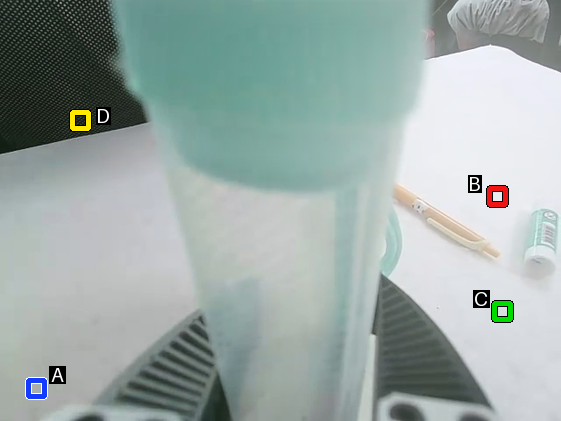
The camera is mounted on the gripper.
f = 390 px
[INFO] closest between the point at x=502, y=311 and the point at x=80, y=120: The point at x=502, y=311.
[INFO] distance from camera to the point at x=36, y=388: 0.242 m.
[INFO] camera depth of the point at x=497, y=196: 0.346 m.
